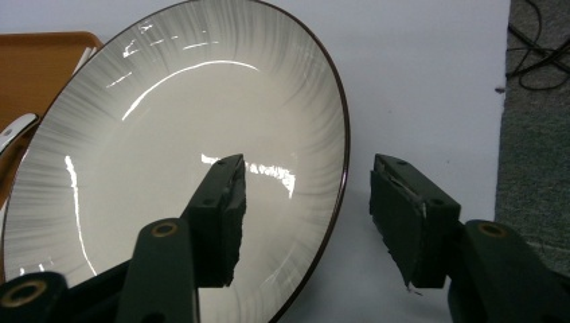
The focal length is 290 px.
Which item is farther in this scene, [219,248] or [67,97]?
[67,97]

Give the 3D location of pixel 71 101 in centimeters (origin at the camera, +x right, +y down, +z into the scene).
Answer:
(-12.7, -3.6, 17.4)

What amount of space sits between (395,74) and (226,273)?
4.76 inches

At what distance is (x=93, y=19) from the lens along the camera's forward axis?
0.818 ft

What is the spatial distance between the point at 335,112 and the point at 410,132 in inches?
1.59

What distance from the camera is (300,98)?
0.458 ft

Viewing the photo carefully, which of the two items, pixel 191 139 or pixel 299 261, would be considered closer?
pixel 299 261

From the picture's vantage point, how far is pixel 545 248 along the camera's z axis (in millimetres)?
622

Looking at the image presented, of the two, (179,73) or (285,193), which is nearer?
(285,193)

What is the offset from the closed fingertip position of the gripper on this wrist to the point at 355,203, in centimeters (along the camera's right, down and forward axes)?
(2.3, 1.3, 1.8)

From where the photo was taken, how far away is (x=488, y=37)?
13.4cm

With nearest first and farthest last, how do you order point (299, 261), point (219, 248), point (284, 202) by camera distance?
point (219, 248) < point (299, 261) < point (284, 202)

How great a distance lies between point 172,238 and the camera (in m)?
0.06

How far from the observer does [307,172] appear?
12.8cm

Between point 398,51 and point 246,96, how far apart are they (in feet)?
0.27

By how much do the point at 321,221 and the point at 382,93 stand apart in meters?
0.07

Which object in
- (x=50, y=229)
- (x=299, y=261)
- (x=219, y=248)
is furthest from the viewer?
(x=50, y=229)

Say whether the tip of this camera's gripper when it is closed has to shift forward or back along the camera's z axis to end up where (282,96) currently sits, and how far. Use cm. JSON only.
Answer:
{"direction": "forward", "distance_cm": 3.4}

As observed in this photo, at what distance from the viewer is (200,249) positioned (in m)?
0.07

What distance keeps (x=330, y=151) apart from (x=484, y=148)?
0.209 feet

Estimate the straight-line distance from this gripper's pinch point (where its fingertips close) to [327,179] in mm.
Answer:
10

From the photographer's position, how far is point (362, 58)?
0.499 ft

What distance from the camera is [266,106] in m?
0.15

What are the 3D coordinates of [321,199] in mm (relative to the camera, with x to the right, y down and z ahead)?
(15, 15, 116)

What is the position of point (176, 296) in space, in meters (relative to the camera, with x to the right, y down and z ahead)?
(-0.018, 0.023, 0.050)

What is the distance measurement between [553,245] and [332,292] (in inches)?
29.70

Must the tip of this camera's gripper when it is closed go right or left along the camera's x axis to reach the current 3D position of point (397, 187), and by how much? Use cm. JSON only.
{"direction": "right", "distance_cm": 2.2}
